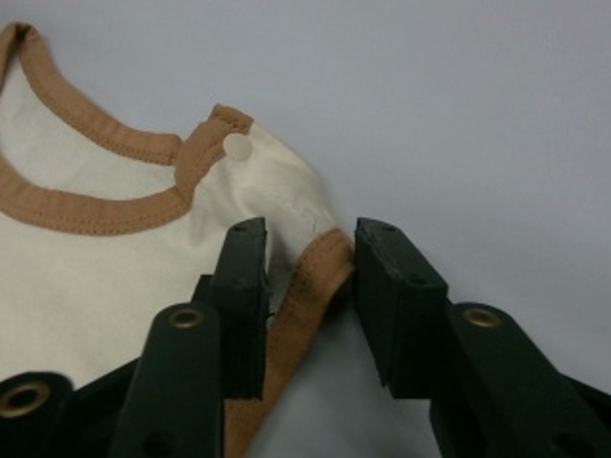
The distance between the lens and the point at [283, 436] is 0.095 metres.
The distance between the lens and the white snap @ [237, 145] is 0.116 metres.
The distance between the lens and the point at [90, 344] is 0.093 metres.
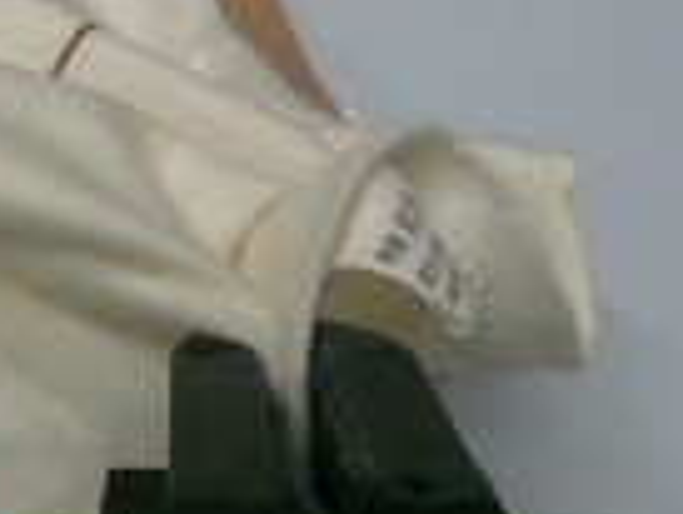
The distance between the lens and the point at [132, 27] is 0.217 metres.
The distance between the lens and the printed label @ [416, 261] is 0.119 metres.
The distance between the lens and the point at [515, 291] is 0.132 metres.
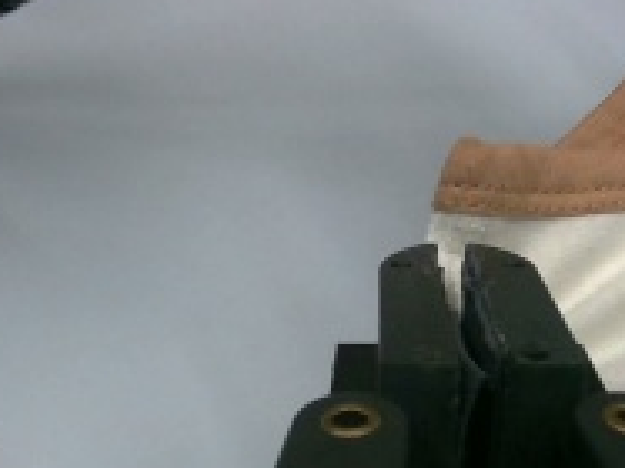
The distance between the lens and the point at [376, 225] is 0.211 metres.
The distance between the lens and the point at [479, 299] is 0.093 metres.
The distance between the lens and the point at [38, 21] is 0.282 metres.
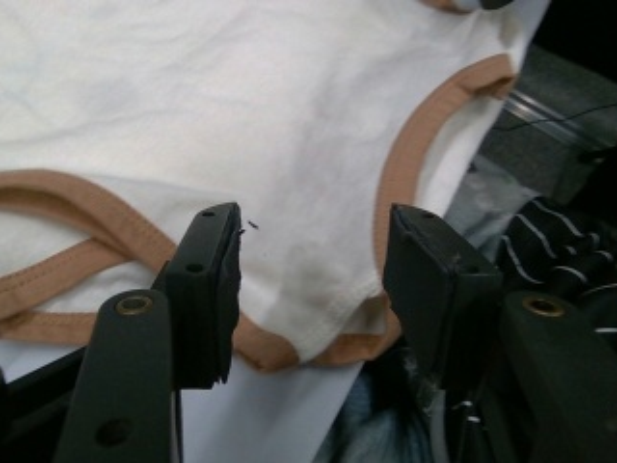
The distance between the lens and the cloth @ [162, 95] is 0.172 metres.
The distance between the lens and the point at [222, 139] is 0.167 metres.
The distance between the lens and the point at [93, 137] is 0.156 metres.
